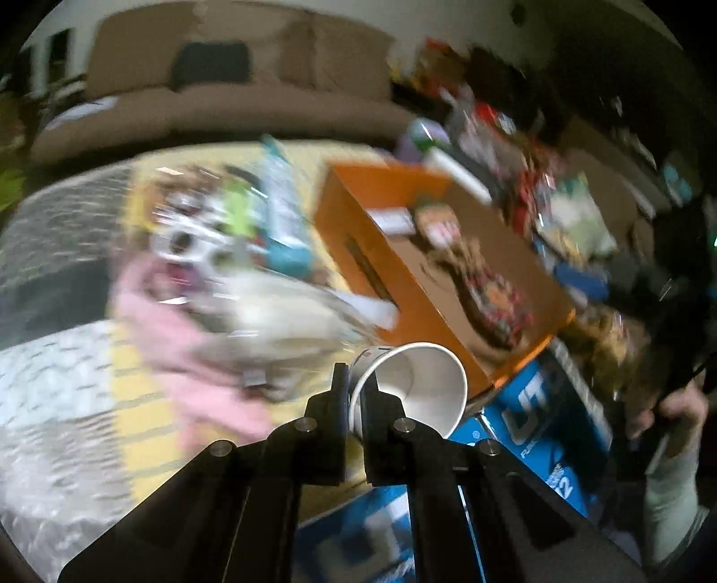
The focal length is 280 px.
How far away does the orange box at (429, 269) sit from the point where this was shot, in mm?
381
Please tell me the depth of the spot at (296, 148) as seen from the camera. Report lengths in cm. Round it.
51
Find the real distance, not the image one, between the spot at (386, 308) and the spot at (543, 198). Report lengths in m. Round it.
0.48
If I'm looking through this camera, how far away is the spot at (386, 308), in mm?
245
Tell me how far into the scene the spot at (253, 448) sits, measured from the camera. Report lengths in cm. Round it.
7
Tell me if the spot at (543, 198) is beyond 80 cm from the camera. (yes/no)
No.
